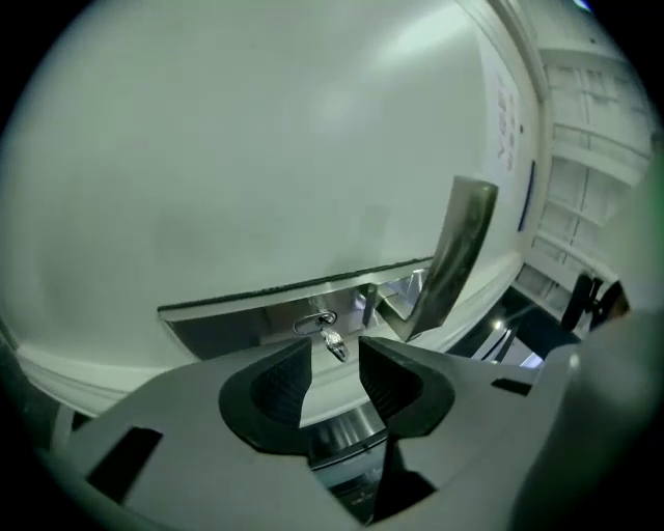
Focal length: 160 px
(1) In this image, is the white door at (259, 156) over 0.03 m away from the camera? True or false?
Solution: true
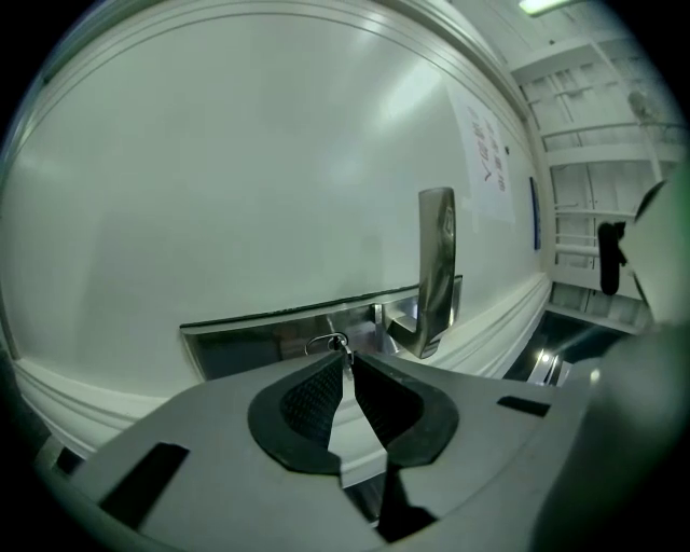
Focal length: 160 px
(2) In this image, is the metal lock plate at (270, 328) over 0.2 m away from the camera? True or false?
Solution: false
